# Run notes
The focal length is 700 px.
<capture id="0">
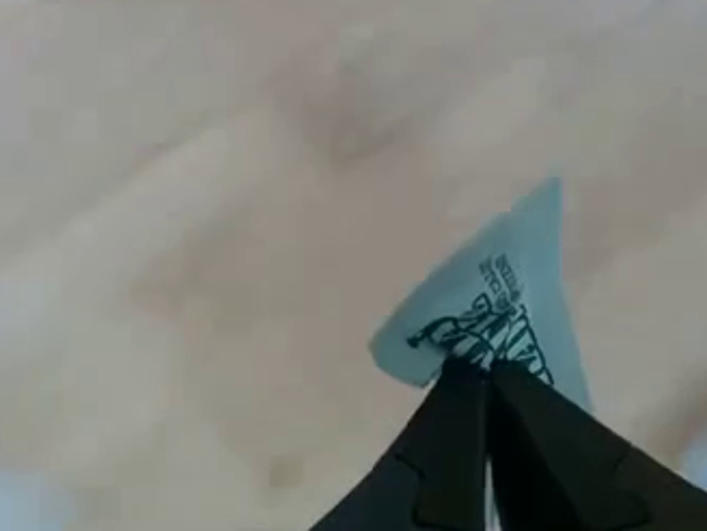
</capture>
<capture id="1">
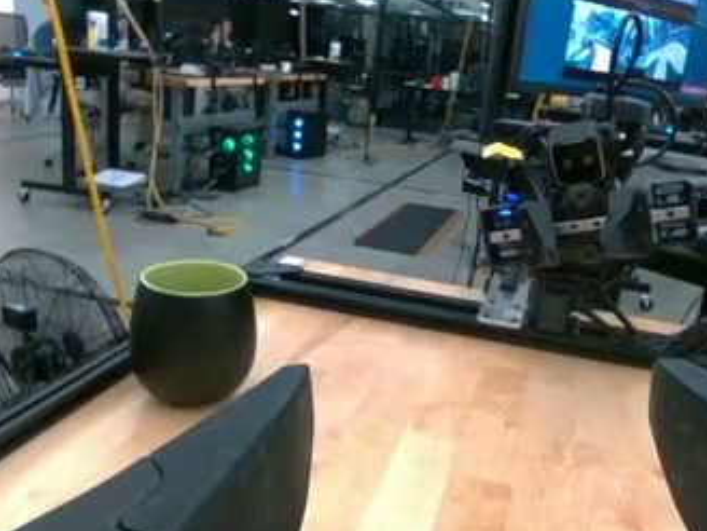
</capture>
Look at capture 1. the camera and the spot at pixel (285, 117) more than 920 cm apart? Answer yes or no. No.
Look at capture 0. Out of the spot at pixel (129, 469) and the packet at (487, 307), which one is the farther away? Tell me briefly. the spot at pixel (129, 469)
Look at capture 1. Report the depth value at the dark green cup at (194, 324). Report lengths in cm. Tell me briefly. Somewhere near 55.0 cm.
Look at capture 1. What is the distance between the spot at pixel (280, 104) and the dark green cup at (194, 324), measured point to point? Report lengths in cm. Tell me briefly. I get 540.2 cm.
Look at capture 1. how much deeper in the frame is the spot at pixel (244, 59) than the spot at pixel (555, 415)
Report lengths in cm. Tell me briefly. Roughly 453.2 cm farther from the camera.
